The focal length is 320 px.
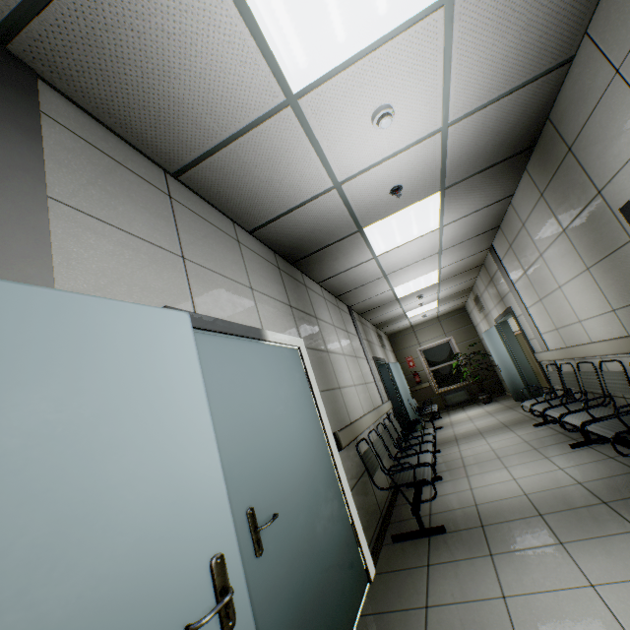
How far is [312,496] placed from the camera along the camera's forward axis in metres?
2.30

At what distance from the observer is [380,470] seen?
4.24 meters

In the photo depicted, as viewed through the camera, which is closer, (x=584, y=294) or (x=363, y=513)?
(x=363, y=513)

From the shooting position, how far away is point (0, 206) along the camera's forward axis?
1.10m

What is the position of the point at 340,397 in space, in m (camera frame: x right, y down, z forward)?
(0.31, 1.01, 3.87)

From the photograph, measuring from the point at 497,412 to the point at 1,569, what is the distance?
30.3 ft

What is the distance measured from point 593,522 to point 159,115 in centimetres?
418

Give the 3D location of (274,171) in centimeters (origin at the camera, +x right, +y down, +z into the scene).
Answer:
(-33, -115, 252)

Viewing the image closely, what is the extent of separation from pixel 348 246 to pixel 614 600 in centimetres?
367

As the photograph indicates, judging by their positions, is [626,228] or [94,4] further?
[626,228]

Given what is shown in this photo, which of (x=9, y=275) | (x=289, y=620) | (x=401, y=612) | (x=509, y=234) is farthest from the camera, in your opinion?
(x=509, y=234)

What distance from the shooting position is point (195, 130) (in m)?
1.99

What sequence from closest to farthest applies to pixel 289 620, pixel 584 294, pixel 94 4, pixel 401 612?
pixel 94 4 < pixel 289 620 < pixel 401 612 < pixel 584 294

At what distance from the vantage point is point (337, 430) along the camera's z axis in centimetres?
333

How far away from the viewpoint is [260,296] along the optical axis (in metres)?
2.88

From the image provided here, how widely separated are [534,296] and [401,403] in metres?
4.43

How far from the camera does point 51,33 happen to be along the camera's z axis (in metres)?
1.37

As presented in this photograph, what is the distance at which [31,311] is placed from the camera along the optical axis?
3.04ft

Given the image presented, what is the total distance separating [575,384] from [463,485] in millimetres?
2299

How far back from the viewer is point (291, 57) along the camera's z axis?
1.77 meters

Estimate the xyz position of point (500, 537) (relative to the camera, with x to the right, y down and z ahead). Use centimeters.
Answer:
(156, 187, 265)

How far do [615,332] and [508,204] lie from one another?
84.2 inches

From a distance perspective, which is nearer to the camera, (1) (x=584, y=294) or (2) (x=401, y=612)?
(2) (x=401, y=612)
